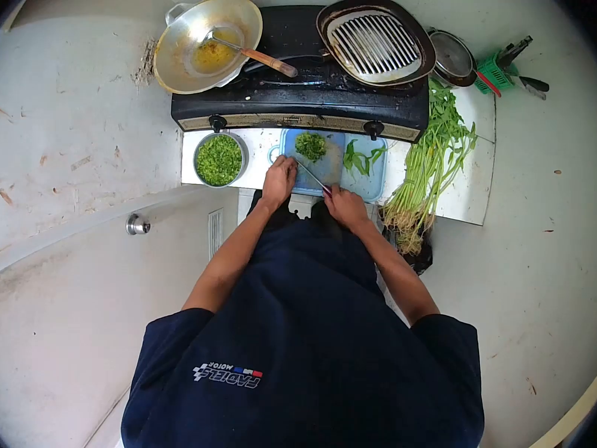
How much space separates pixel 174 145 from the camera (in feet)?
2.113

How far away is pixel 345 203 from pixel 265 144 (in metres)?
0.307

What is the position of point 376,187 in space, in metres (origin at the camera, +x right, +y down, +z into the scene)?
(0.233, -0.108, 0.652)

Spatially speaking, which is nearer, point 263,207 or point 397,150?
point 263,207

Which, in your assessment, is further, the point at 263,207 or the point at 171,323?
the point at 263,207

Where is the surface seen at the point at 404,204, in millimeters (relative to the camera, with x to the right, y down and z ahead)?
(316, -60, 632)

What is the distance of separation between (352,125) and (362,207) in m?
0.218

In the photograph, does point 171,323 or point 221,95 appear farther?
point 221,95

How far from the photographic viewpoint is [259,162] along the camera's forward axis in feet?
2.220

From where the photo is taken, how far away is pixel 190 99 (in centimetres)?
51.5

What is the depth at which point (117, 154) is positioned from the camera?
40.8 cm

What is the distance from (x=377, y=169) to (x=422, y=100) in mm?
251

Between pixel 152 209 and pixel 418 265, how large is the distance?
3.959ft

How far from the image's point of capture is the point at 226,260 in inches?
16.35

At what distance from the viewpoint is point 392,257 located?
44.8 cm

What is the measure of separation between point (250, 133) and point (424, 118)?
19.85 inches

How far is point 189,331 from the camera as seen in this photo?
257mm

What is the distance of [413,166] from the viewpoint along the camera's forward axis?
60.2cm

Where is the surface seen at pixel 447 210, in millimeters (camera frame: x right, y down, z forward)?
(493, -48, 646)

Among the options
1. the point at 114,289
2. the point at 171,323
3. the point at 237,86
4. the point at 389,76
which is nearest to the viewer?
the point at 171,323

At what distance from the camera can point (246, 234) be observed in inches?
18.51

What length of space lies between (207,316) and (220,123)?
1.651ft

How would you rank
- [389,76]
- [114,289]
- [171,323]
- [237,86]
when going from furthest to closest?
[114,289], [237,86], [389,76], [171,323]
